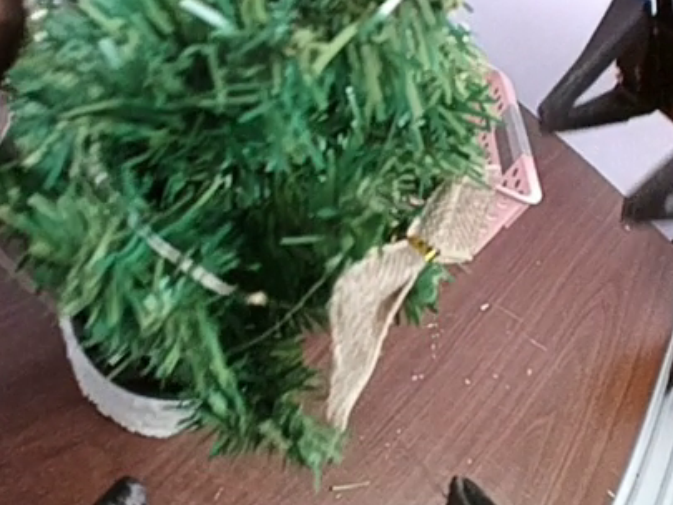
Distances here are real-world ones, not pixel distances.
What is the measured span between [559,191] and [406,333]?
0.321 meters

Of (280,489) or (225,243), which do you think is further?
(280,489)

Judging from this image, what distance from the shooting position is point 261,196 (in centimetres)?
12.2

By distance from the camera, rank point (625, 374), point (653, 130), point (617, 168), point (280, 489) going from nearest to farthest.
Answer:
point (280, 489), point (625, 374), point (653, 130), point (617, 168)

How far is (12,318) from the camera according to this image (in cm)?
28.6

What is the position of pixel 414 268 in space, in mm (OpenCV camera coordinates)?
(23, 5, 164)

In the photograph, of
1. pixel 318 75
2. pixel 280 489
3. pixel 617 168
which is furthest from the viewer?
pixel 617 168

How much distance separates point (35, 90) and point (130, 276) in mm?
48

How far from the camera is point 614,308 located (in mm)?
514

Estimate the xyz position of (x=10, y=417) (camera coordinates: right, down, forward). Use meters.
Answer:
(-0.170, 0.090, 0.253)

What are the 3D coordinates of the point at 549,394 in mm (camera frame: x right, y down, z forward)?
(168, 112, 411)

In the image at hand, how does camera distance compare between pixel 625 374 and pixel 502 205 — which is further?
pixel 625 374

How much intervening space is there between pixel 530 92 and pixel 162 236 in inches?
29.75

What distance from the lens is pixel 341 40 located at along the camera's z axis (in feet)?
0.335

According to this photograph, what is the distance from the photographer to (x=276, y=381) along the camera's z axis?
0.147 meters

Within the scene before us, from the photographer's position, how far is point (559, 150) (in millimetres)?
676

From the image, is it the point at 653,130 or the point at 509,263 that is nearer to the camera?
the point at 509,263

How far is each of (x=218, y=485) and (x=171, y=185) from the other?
0.717ft

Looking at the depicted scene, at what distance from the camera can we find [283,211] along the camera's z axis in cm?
12.5

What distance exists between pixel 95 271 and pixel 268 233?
1.58 inches

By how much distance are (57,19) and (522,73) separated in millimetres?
757

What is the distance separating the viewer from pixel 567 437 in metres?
0.390

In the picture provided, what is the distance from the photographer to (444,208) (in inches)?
6.81
